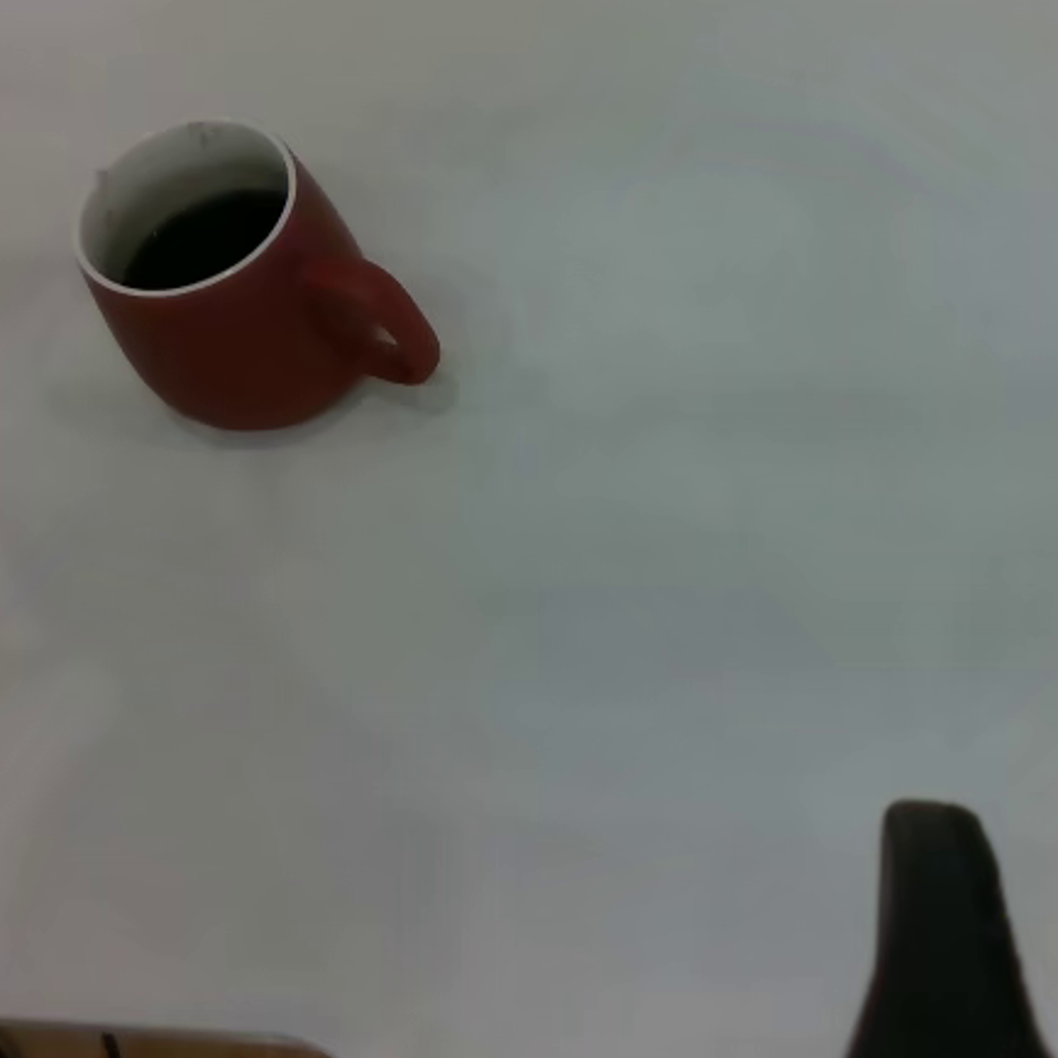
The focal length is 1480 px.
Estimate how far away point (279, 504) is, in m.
0.553
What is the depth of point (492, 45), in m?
0.656
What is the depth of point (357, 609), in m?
0.528
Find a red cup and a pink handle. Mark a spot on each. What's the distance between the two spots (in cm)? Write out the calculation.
Red cup: at (250, 348), depth ≈ 52.2 cm
Pink handle: at (365, 299), depth ≈ 51.6 cm
Gap across the image ≈ 4.4 cm
Depth gap = 52.2 − 51.6 = 0.6 cm
Distance = √(gap across the image² + depth gap²) = √(4.4² + 0.6²) = 4.4 cm
